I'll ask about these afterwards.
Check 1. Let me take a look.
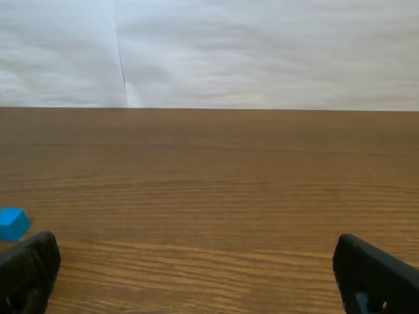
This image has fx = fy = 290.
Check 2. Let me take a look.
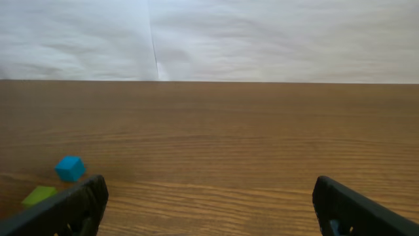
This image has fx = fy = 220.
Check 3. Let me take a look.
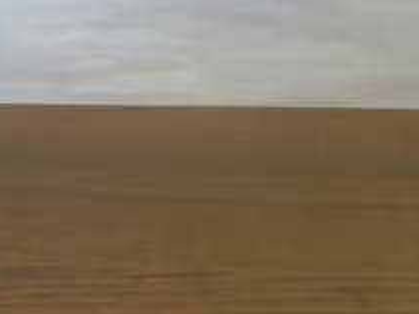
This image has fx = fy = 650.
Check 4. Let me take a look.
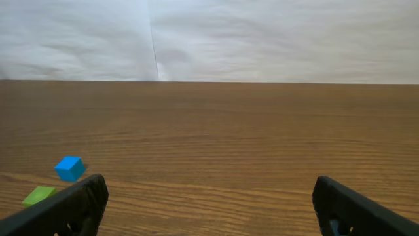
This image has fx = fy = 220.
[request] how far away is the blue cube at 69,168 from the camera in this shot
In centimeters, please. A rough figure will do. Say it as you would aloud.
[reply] Thirty-two centimetres
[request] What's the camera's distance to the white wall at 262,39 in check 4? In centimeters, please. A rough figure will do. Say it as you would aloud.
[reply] Fifty-five centimetres
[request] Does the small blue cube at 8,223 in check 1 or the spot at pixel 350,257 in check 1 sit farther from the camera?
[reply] The small blue cube at 8,223 in check 1
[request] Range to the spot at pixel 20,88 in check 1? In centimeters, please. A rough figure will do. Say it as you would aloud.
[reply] Sixty-four centimetres
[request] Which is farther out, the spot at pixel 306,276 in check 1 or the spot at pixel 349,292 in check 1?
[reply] The spot at pixel 306,276 in check 1
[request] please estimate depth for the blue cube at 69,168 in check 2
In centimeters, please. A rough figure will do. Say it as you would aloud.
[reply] Thirty-two centimetres
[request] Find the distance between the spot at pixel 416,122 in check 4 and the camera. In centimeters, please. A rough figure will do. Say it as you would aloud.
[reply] Forty-three centimetres
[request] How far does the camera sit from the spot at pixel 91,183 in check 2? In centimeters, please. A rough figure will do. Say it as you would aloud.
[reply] Nine centimetres
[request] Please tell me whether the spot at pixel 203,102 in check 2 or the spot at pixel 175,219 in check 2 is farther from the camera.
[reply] The spot at pixel 203,102 in check 2
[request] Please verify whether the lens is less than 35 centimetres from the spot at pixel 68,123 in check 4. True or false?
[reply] False
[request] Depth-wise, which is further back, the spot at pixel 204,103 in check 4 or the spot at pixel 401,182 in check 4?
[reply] The spot at pixel 204,103 in check 4
